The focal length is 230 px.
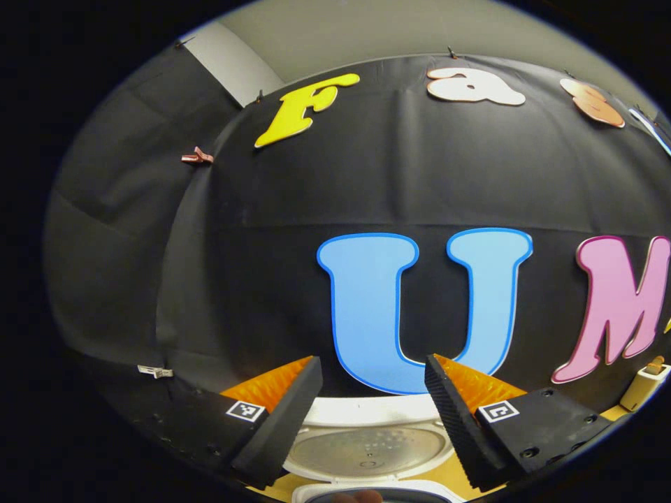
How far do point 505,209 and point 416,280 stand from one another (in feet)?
0.619

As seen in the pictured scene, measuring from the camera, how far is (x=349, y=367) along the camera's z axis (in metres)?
0.325

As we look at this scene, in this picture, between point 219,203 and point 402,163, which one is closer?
point 402,163

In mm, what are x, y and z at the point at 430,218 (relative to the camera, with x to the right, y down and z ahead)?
(143, -58, 312)

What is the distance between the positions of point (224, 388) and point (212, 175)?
0.730 metres

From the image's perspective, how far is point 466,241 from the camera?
28.1 centimetres

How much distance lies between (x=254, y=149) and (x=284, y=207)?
30.7 cm

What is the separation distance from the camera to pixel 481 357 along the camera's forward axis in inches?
9.42

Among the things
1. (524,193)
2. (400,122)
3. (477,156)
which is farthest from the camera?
(400,122)

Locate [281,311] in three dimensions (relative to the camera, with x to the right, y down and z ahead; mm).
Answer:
(-107, 127, 405)

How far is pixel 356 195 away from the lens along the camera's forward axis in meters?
0.379

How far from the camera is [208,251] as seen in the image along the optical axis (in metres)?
0.543

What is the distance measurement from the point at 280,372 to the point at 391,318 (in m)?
0.231

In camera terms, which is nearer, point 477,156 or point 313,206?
point 477,156

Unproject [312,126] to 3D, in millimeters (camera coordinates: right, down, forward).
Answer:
(-74, -364, 492)

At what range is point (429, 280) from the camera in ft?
0.977

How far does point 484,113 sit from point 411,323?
1.595 feet

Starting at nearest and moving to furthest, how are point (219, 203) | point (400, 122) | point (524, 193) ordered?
point (524, 193) → point (400, 122) → point (219, 203)

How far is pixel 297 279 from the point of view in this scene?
0.398 m

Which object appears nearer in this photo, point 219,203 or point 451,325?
point 451,325

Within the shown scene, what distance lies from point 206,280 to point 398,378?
52.0cm

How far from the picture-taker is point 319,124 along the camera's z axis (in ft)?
1.585

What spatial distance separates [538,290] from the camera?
0.216m
